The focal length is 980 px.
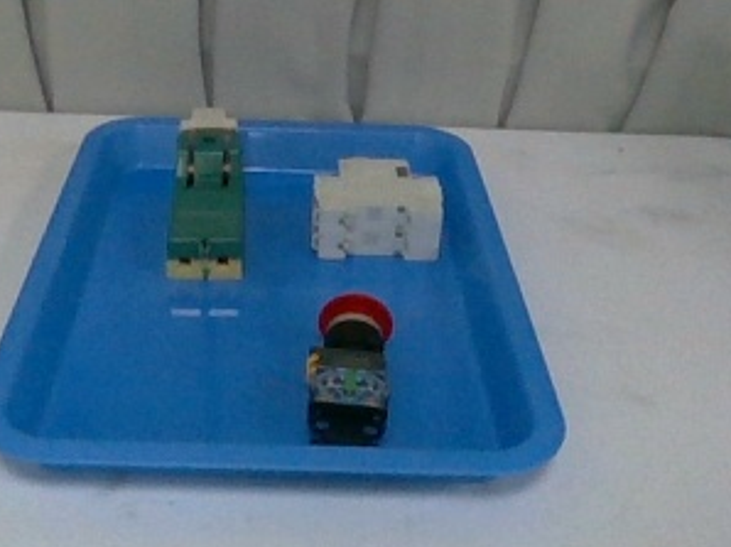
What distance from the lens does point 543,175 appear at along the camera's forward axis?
704mm

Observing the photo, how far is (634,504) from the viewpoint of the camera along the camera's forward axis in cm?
45.8

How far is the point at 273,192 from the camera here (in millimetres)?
654

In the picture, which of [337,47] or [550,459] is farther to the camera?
[337,47]

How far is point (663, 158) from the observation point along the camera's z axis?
2.428ft

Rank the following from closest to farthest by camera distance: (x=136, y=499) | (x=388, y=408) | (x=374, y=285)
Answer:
(x=136, y=499)
(x=388, y=408)
(x=374, y=285)

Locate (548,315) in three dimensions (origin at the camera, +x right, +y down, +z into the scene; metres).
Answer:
(0.103, 0.023, 0.571)

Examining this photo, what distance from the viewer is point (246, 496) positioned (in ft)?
1.442

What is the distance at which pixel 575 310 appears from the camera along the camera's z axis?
57.7cm

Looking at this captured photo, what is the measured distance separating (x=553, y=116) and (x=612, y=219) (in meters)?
0.130

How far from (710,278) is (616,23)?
0.680ft

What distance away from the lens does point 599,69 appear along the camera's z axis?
0.735m

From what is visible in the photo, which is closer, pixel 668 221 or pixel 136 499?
pixel 136 499

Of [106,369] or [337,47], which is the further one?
[337,47]

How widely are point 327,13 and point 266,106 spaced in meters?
0.090

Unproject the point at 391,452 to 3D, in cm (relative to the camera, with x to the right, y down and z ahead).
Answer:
(1.0, 7.6, 42.7)

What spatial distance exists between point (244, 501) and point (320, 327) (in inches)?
4.11

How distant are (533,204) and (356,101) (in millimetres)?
163

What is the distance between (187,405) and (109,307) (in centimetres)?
9.4

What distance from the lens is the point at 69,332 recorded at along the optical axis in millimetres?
521

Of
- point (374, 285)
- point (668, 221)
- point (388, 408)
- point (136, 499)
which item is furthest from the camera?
point (668, 221)

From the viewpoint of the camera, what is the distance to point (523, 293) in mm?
587

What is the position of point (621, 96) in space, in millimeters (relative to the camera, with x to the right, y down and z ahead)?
(193, -134, 753)
